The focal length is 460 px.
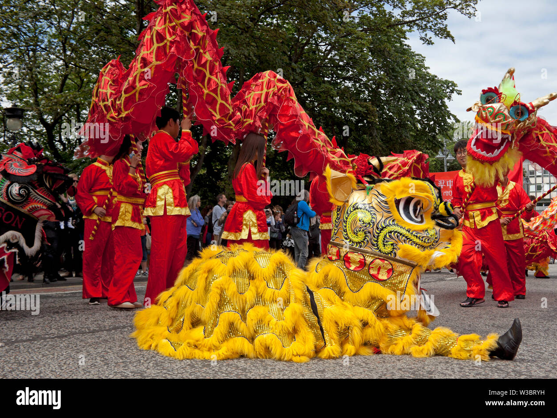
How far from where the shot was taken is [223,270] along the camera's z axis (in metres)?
2.88

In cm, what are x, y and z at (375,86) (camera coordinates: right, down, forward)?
(350, -442, 1661)

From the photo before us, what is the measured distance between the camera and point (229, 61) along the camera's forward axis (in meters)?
12.2

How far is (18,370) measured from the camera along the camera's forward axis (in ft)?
8.63

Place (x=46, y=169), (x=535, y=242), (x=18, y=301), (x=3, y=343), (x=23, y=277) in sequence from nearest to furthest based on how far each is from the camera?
(x=3, y=343), (x=46, y=169), (x=18, y=301), (x=23, y=277), (x=535, y=242)

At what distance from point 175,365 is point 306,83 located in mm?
13055

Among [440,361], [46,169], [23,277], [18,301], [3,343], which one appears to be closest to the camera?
[440,361]

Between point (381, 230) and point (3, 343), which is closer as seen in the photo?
point (381, 230)

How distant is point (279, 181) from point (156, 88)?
13.1m

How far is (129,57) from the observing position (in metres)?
11.1

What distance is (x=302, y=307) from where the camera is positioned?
2.77m

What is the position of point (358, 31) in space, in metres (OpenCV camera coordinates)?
(2.48, -5.54, 14.32)

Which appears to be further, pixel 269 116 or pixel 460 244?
pixel 269 116

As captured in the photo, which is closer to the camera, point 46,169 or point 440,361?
point 440,361

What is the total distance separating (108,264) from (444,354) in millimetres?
4336

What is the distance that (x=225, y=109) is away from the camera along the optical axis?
4565 millimetres

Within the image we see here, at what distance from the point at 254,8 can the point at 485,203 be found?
27.3ft

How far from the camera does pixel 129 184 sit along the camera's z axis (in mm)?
5156

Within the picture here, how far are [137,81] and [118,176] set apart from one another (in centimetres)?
136

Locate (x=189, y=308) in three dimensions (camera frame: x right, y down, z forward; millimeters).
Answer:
(-565, 632, 2911)

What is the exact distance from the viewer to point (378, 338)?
2740 millimetres

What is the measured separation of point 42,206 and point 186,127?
1.55 m

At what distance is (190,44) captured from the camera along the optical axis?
434cm
